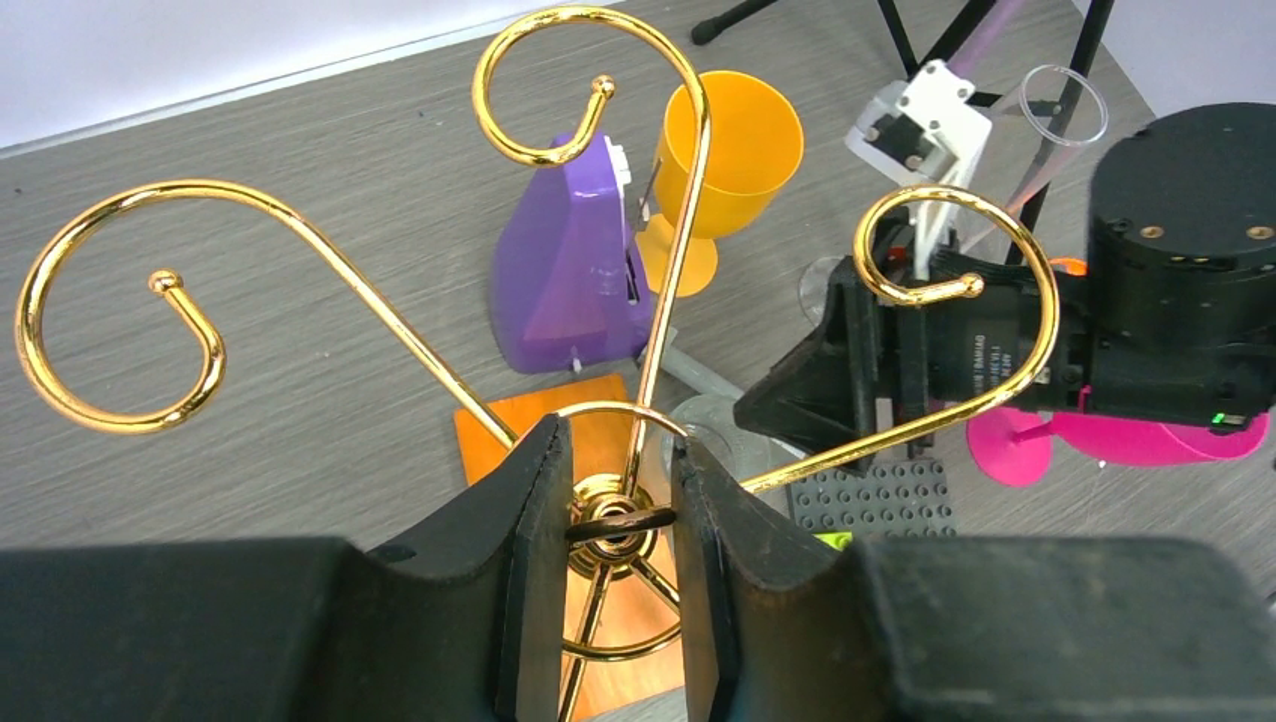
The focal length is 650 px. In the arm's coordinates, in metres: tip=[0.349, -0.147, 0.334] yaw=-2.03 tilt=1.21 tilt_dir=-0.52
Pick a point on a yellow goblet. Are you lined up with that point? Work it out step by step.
Yellow goblet: at (756, 142)
Spot straight below the gripper: (563, 541)
Error right in the image ≈ 0.104 m
Error up in the image ≈ 0.228 m
Image right, in the arm's axes = (cos(yaw), sin(yaw)) = (cos(-2.03), sin(-2.03)) = (-0.443, -0.896)
Image up, in the arm's axes = (-sin(yaw), cos(yaw)) = (0.896, -0.443)
Move = error right * image right + error up * image up = 0.104 * (-0.443, -0.896) + 0.228 * (0.896, -0.443) = (0.158, -0.194) m
Goal = tip + move = (0.349, -0.147) + (0.158, -0.194) = (0.507, -0.341) m
Length of the move = sqrt(0.158^2 + (-0.194)^2) = 0.250 m
Lined up (within 0.02 m)? 0.250 >= 0.02, so no
